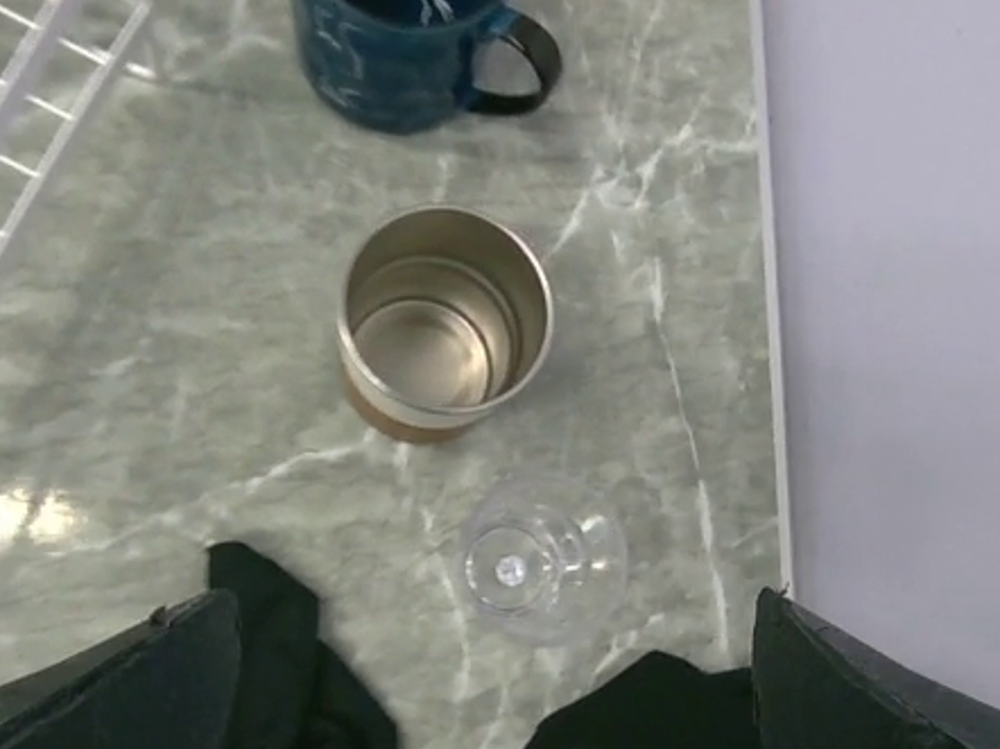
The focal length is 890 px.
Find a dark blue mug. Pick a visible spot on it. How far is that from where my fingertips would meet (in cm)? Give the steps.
Where the fingertips would meet: pixel (490, 613), depth ≈ 14.9 cm
Dark blue mug: pixel (392, 32), depth ≈ 32.6 cm
Forward = object depth − fingertip depth = 32.6 − 14.9 = 17.7 cm
Right of the fingertips ≈ -4.3 cm
Down from the fingertips ≈ -19.2 cm
Total distance = √(forward² + right² + down²) = √(17.7² + (-4.3)² + (-19.2)²) = 26.5 cm
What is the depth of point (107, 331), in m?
0.365
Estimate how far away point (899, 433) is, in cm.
39.0
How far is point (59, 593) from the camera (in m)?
0.349
